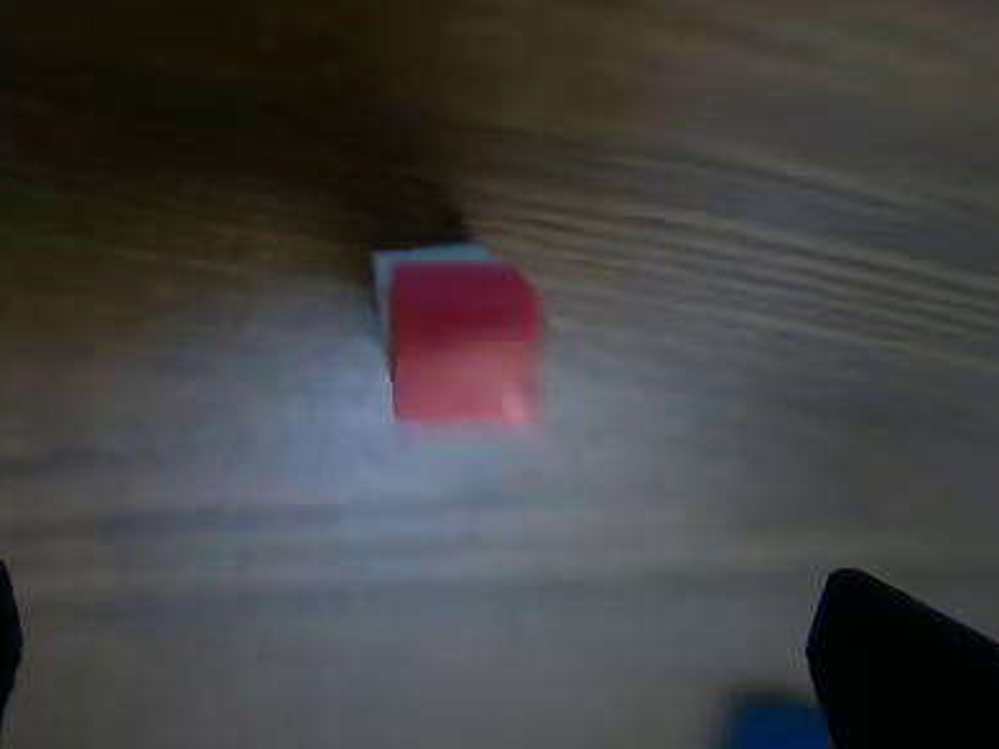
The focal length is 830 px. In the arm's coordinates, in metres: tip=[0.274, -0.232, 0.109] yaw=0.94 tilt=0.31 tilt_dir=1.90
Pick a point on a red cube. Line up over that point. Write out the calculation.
Red cube: pixel (465, 342)
Going straight down, the gripper lands at: (351, 354)
Error right in the image ≈ 0.018 m
Error up in the image ≈ 0.018 m
Image right, in the arm's axes = (cos(yaw), sin(yaw)) = (cos(0.94), sin(0.94)) = (0.590, 0.808)
Image up, in the arm's axes = (-sin(yaw), cos(yaw)) = (-0.808, 0.590)
Move = error right × image right + error up × image up = 0.018 × (0.590, 0.808) + 0.018 × (-0.808, 0.590) = (-0.004, 0.025) m
Goal = tip + move = (0.274, -0.232) + (-0.004, 0.025) = (0.270, -0.207) m
Length of the move = √((-0.004)² + 0.025²) = 0.025 m
Lined up already (within 0.02 m)? 0.025 ≥ 0.02, so no
